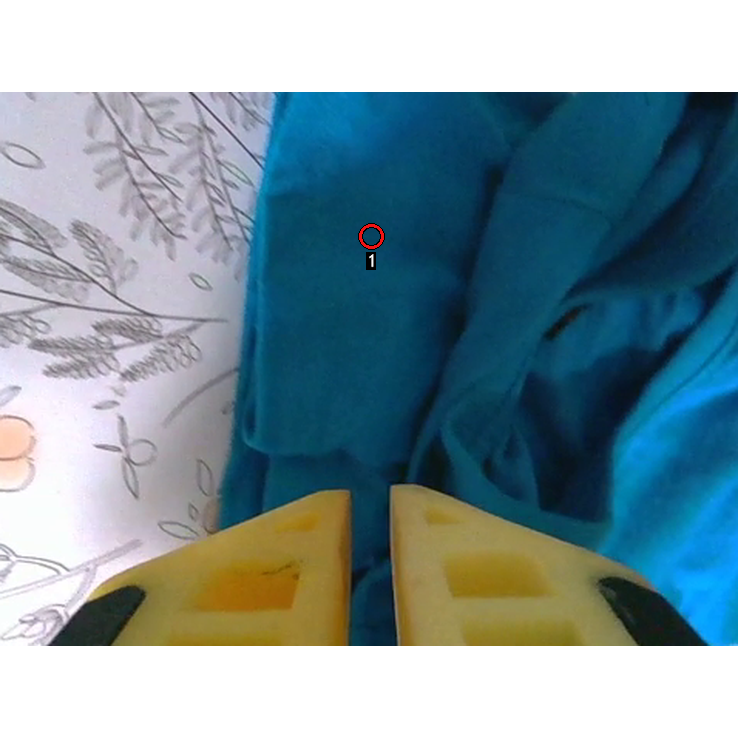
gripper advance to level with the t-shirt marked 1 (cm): 8.0
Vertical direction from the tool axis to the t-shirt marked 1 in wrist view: up
